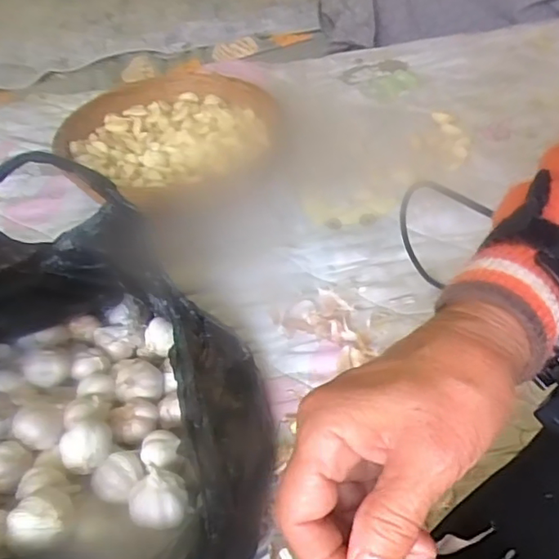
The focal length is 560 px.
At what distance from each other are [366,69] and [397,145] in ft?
0.705

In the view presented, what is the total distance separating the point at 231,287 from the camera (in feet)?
1.744

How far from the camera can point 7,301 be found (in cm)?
42.3

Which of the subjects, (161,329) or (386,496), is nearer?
(386,496)

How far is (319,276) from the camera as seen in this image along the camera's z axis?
1.749 ft

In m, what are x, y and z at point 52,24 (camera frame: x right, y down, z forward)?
(-0.464, -0.523, 1.153)

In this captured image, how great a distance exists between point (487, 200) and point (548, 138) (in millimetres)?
118

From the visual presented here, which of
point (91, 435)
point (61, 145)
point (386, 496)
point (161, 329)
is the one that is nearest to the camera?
point (386, 496)

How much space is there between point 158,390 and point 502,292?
0.914 ft

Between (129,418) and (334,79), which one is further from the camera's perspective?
(334,79)

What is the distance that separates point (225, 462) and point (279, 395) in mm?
99

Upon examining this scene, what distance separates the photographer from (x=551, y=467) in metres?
0.264

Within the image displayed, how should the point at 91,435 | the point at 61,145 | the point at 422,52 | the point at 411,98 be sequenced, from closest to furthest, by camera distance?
the point at 91,435 → the point at 61,145 → the point at 411,98 → the point at 422,52

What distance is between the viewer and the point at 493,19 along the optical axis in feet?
3.096

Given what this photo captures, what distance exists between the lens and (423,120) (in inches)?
27.42

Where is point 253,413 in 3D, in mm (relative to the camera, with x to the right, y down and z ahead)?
(-19, 98, 411)

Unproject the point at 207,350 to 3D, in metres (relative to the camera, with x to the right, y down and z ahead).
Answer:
(-0.055, 0.054, 0.427)

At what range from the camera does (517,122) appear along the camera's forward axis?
67.3 centimetres

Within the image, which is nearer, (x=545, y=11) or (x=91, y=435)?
(x=91, y=435)

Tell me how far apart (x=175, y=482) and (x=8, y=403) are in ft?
0.499

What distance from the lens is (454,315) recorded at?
0.737 feet

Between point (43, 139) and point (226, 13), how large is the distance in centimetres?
50.9

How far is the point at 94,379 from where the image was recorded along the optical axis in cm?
42.7
